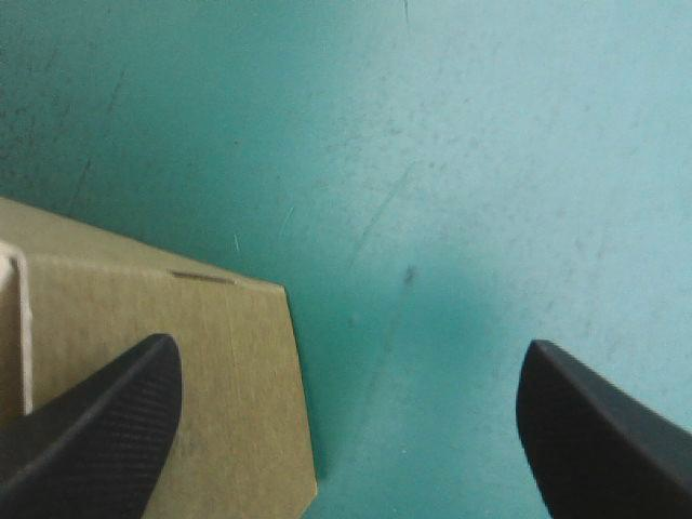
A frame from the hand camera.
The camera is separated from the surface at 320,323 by 28 centimetres.
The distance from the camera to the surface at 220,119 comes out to 30 centimetres.
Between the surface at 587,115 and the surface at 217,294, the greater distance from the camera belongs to the surface at 587,115.
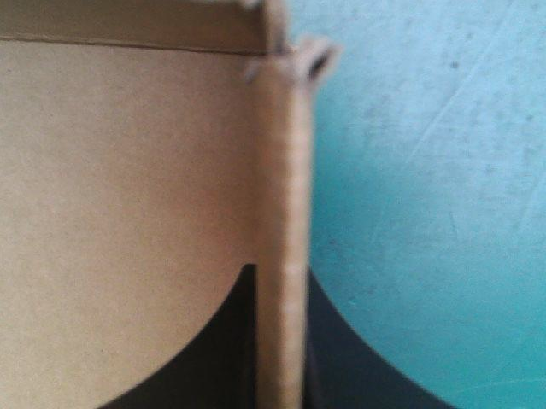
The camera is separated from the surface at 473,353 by 17 centimetres.
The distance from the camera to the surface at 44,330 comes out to 18 centimetres.
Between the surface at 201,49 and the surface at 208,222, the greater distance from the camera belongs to the surface at 208,222.
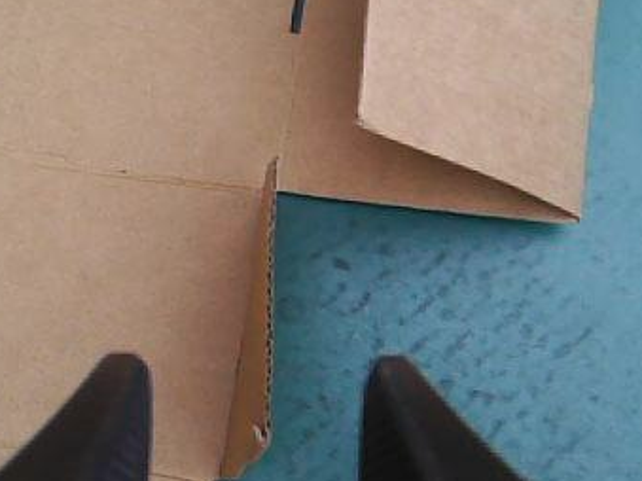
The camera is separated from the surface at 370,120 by 26 centimetres.
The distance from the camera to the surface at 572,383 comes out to 32 centimetres.
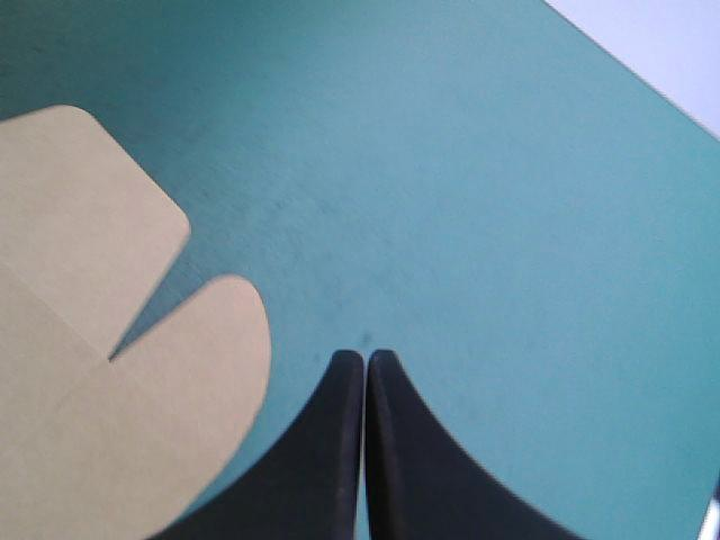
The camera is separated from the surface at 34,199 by 36 centimetres.
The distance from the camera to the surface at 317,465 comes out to 8 centimetres.
